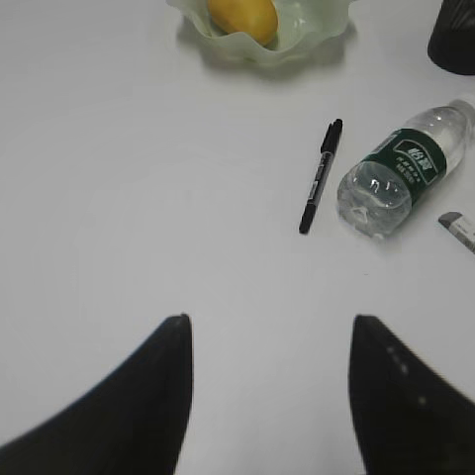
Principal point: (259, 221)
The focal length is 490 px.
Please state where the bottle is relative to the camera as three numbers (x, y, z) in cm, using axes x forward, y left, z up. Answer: 38.2, -9.6, 2.3
